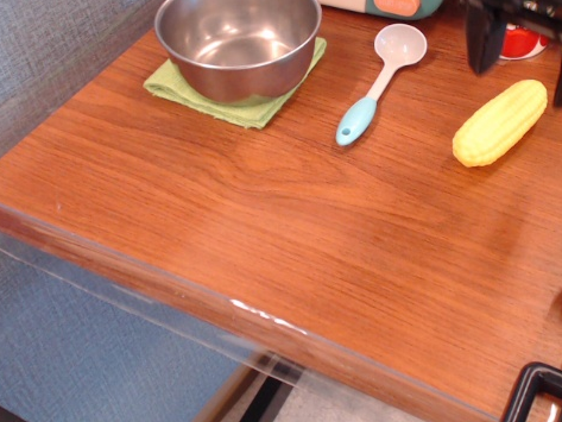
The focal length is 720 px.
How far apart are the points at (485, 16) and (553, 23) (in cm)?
3.8
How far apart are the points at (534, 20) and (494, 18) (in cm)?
2.6
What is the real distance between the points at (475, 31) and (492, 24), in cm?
1.1
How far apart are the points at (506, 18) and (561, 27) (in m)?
0.033
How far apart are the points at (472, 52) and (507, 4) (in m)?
0.037
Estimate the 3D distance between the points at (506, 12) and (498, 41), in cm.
3.2
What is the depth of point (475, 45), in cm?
43.3
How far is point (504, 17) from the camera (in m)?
0.419
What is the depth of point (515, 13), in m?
0.413
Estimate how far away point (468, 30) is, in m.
0.429
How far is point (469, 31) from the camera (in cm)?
42.9
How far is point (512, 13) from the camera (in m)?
0.414
